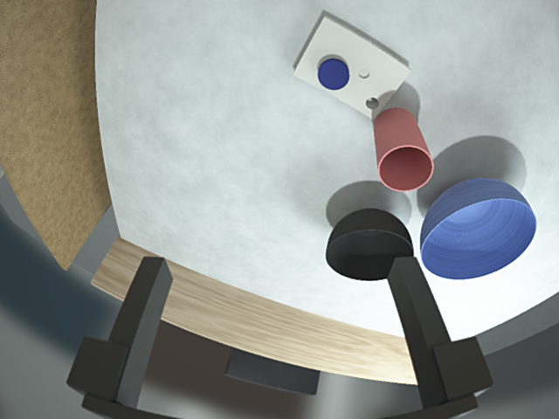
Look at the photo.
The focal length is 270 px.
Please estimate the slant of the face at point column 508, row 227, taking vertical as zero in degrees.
approx. 32 deg
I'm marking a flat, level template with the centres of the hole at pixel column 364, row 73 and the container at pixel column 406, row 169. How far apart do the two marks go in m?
approx. 0.096 m
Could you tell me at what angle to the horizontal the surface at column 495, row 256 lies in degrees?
approx. 80 deg
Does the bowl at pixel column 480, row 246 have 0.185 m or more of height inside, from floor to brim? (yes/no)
no
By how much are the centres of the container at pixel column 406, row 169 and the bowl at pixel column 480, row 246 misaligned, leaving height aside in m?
approx. 0.202 m
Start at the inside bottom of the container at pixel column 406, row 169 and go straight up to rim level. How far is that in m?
approx. 0.095 m
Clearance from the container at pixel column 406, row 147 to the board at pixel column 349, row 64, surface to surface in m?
approx. 0.007 m
